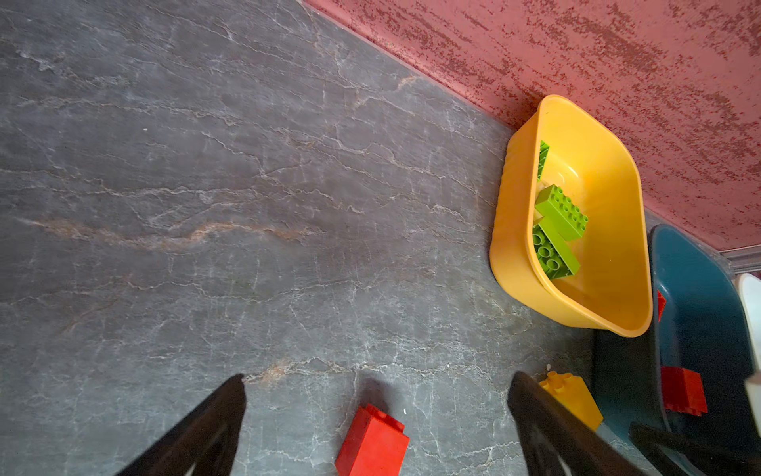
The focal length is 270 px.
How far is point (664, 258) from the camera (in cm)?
35.8
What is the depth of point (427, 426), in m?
0.223
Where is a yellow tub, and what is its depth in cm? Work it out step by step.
Pixel: (603, 298)
Edges: (498, 201), (645, 224)
Apparent size = √((645 - 498)² + (224 - 201)²) = 149 px
Physical size ≈ 17.3 cm
Depth = focal length × physical size / apparent size = 270 × 17.3 / 149 = 31.3 cm
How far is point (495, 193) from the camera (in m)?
0.331
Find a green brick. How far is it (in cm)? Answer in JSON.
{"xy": [556, 207], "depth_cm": 32.9}
